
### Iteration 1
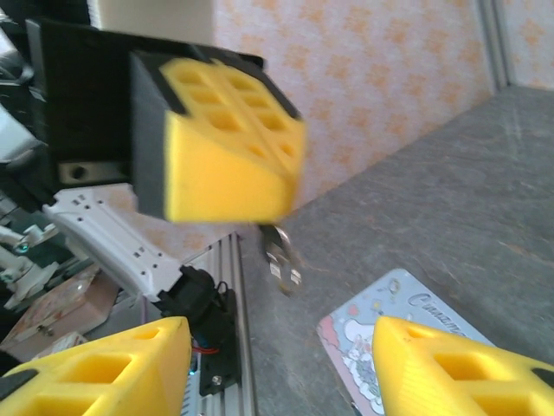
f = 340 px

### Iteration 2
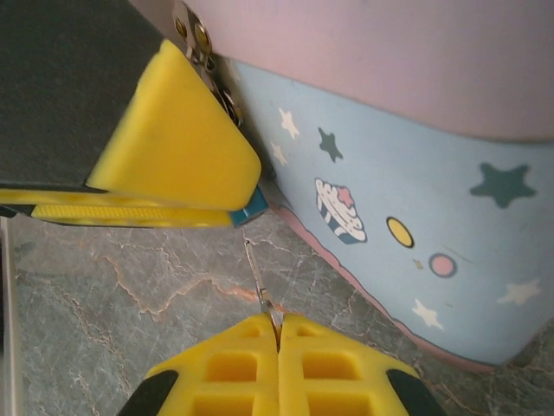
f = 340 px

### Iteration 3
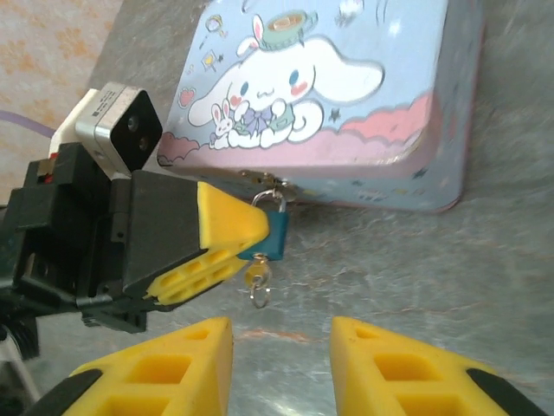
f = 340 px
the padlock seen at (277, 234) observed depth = 18.2 centimetres
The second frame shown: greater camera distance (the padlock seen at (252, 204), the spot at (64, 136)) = The padlock seen at (252, 204)
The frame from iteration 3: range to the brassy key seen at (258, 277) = 18.2 centimetres
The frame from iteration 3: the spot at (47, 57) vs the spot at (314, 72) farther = The spot at (47, 57)
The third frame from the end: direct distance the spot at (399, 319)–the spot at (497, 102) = 80.6 centimetres
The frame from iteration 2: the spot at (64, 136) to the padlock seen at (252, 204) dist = 4.8 centimetres
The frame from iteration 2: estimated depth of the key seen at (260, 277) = 17.9 centimetres
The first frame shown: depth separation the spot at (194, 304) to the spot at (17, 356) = 28.4 centimetres
